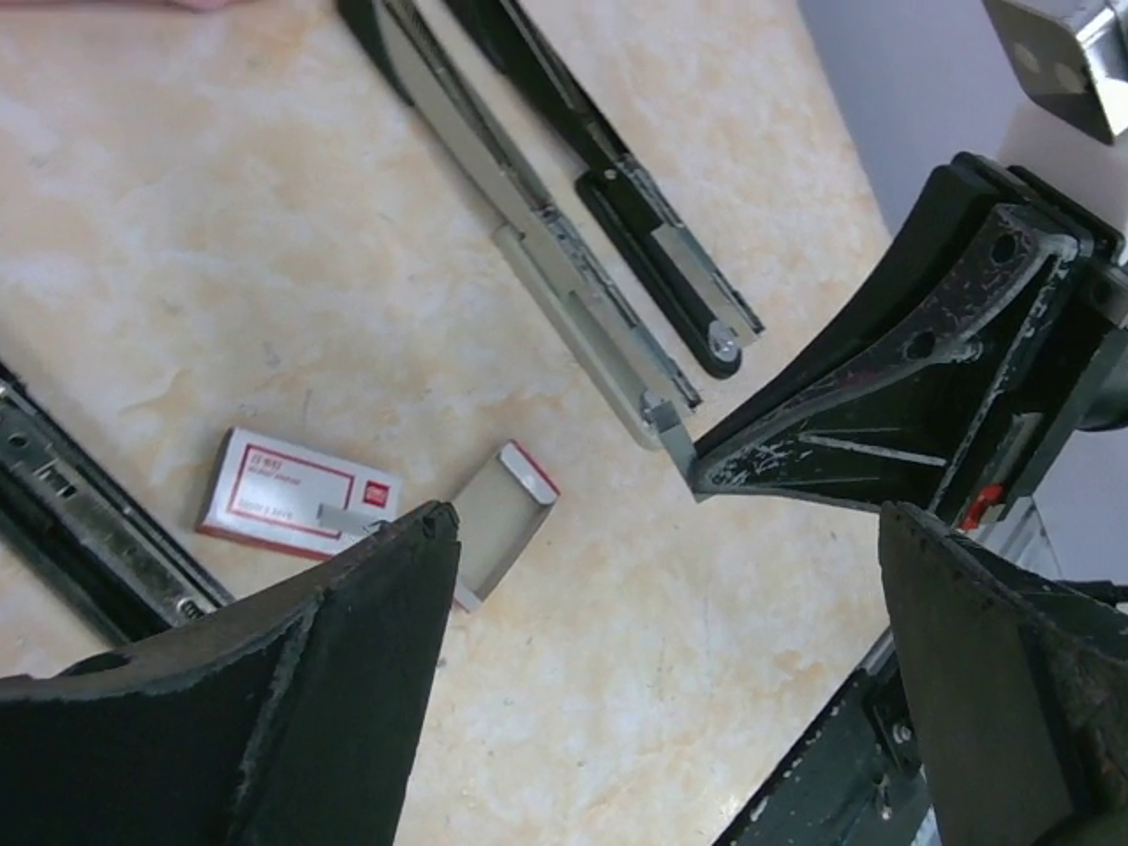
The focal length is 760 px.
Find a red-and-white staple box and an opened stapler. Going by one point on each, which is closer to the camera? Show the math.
Red-and-white staple box: at (295, 492), depth: about 28.8 cm
Opened stapler: at (29, 485), depth: about 22.2 cm
Comparison: 22.2 < 28.8
Closer to the camera: opened stapler
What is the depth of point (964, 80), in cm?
72.2
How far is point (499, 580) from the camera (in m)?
0.348
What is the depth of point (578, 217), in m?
0.450
